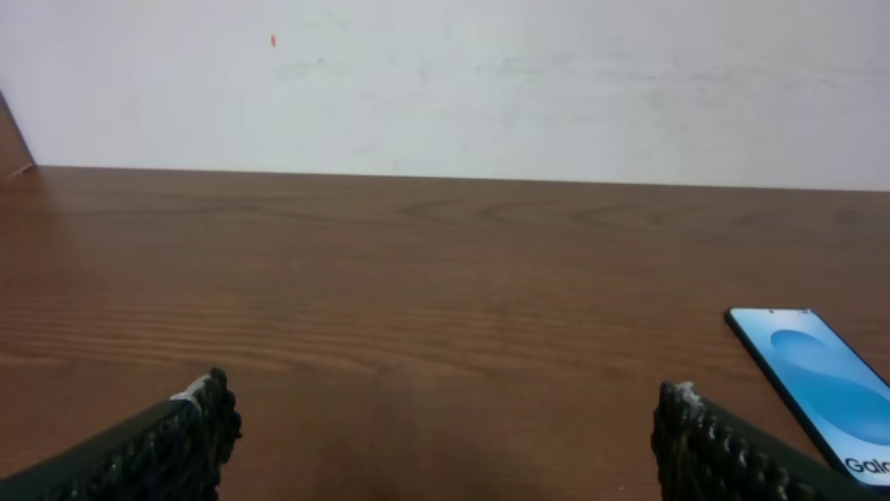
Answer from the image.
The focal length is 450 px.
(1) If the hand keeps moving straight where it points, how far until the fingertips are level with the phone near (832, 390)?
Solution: 16.3 cm
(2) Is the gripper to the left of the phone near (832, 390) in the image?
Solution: Yes
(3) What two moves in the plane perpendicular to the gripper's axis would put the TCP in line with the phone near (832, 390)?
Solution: Right: 26.3 cm / down: 14.8 cm
